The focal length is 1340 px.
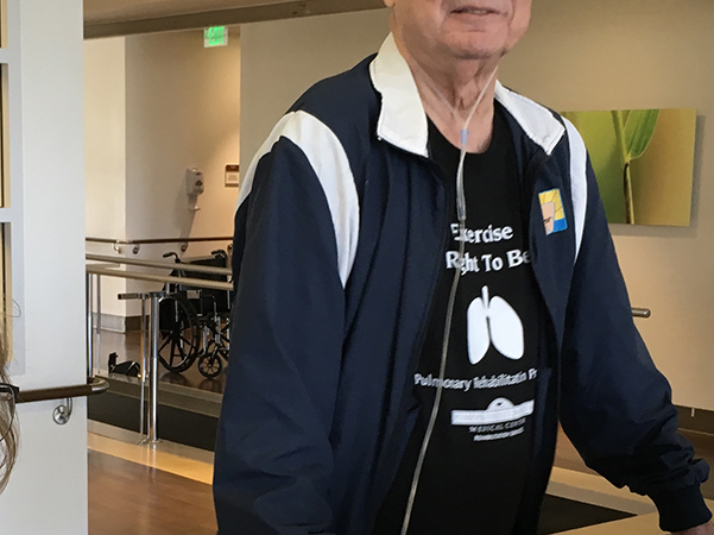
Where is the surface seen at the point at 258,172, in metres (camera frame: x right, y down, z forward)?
(-0.12, -0.11, 1.61)

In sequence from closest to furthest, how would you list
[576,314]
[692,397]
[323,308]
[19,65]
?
[323,308]
[576,314]
[19,65]
[692,397]

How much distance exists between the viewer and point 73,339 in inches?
177

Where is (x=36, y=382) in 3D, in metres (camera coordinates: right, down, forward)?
(-1.07, 0.38, 4.41)

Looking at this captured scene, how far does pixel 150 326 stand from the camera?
772 centimetres

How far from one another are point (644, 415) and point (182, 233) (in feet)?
40.1

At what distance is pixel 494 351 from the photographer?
1697 mm

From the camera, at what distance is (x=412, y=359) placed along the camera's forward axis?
64.2 inches

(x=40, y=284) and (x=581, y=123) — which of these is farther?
(x=581, y=123)

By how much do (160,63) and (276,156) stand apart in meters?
12.3

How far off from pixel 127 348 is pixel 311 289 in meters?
11.2

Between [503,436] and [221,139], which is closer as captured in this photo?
[503,436]

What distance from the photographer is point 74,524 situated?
179 inches

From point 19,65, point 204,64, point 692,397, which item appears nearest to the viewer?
point 19,65

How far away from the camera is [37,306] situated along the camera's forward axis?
443cm

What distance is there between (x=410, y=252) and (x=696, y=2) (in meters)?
7.60

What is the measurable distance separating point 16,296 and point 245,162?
26.7 feet

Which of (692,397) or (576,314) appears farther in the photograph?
(692,397)

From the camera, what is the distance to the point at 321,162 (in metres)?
1.59

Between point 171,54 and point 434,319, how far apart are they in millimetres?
12368

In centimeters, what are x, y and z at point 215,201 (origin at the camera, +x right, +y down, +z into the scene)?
(-146, -68, 1386)

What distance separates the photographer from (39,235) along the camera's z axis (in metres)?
4.41

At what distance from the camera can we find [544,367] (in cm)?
177
